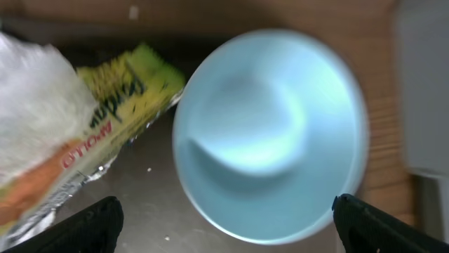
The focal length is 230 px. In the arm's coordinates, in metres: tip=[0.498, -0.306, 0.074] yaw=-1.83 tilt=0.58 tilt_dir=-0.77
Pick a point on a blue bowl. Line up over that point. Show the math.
Blue bowl: pixel (270, 132)
Spot straight below the gripper: (202, 187)
Offset right in the image ≈ 0.058 m
Offset up in the image ≈ 0.033 m
Image right, in the arm's axes = (cos(yaw), sin(yaw)) = (cos(-1.83), sin(-1.83)) = (-0.256, -0.967)
Image up, in the arm's axes = (-sin(yaw), cos(yaw)) = (0.967, -0.256)
Move = offset right × image right + offset up × image up = 0.058 × (-0.256, -0.967) + 0.033 × (0.967, -0.256) = (0.017, -0.065) m
New position = tip + move = (0.498, -0.306) + (0.017, -0.065) = (0.515, -0.371) m
Length of the move = √(0.017² + (-0.065)²) = 0.067 m
Already lined up (within 0.02 m)? 0.067 ≥ 0.02, so no
